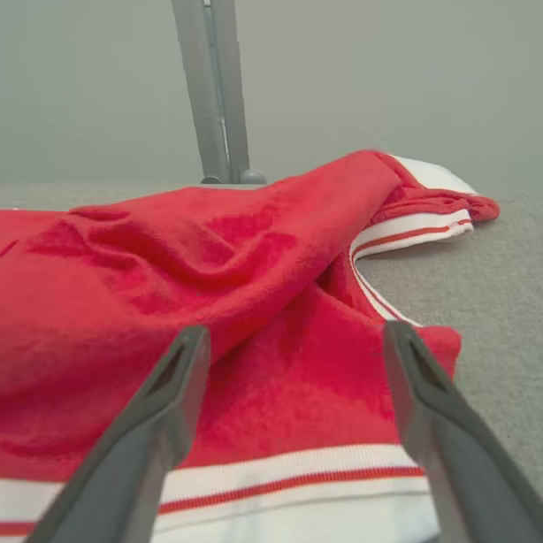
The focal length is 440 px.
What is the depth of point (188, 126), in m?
0.623
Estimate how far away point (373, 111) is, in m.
0.591
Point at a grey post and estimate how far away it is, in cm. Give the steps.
Pixel: (215, 83)
Edges: (187, 89), (241, 80)
Apparent size = sqrt((241 - 187)^2 + (89 - 80)^2) = 55 px
Physical size ≈ 7.4 cm
Depth = focal length * physical size / apparent size = 440 * 7.4 / 55 = 59.2 cm
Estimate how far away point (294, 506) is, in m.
0.134
